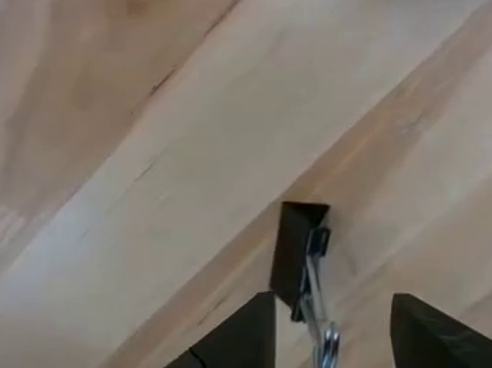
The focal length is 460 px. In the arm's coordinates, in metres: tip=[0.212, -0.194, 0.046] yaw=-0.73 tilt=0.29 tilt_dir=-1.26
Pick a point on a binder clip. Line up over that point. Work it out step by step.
Binder clip: pixel (304, 263)
Going straight down, the gripper lands at: (301, 249)
Gap right in the image ≈ 0.000 m
Gap up in the image ≈ -0.005 m
Image right, in the arm's axes = (cos(yaw), sin(yaw)) = (cos(-0.73), sin(-0.73)) = (0.745, -0.667)
Image up, in the arm's axes = (-sin(yaw), cos(yaw)) = (0.667, 0.745)
Move = gap right × image right + gap up × image up = 0.000 × (0.745, -0.667) + (-0.005) × (0.667, 0.745) = (-0.003, -0.004) m
Goal = tip + move = (0.212, -0.194) + (-0.003, -0.004) = (0.209, -0.198) m
Length of the move = √((-0.003)² + (-0.004)²) = 0.005 m
Lined up already (within 0.02 m)? 0.005 < 0.02, so yes
